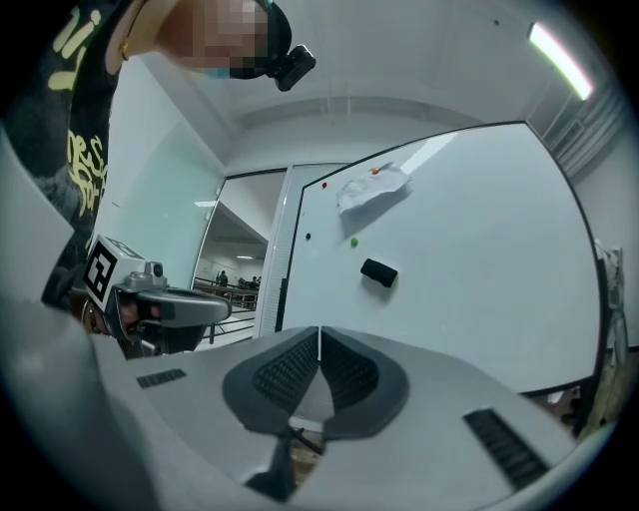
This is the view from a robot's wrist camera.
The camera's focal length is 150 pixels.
larger camera distance pixel (350,192) or pixel (422,277): pixel (350,192)
pixel (294,163) depth: 172.1 centimetres
larger camera distance pixel (205,182) or pixel (295,324): pixel (205,182)
camera distance pixel (221,196) minus pixel (457,227): 135.1 centimetres
d(pixel (350,192), pixel (422,277)): 52.2 centimetres
